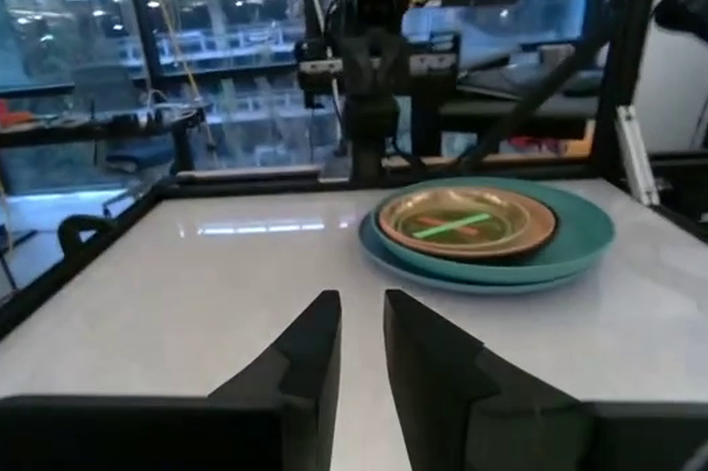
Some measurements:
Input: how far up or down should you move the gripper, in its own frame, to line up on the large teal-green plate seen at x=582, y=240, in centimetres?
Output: 10 centimetres down
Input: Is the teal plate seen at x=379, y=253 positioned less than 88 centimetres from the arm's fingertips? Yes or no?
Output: yes
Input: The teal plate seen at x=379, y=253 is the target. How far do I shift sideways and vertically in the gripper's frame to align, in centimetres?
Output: 5 centimetres right, then 13 centimetres down
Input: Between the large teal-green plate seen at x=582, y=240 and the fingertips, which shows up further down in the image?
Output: the fingertips
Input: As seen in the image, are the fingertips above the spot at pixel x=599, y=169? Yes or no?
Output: no
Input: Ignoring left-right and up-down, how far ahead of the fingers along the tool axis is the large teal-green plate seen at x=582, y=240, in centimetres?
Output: around 31 centimetres
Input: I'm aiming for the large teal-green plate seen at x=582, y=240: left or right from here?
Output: right
